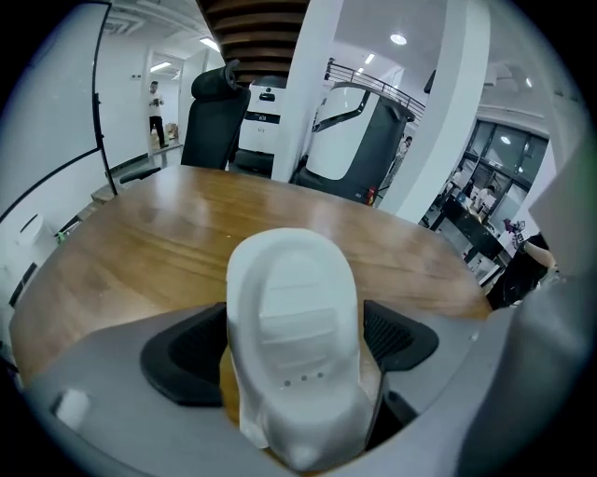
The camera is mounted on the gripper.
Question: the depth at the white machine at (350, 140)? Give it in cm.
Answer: I'd estimate 93 centimetres.

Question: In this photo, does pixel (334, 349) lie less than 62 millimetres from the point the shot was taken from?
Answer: no

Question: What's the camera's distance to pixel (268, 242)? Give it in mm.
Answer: The camera is 96 millimetres from pixel (268, 242).

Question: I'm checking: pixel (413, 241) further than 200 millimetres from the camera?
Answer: yes

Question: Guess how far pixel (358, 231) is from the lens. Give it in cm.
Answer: Close to 27 centimetres.

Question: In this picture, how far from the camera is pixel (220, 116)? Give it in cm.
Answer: Close to 43 centimetres.

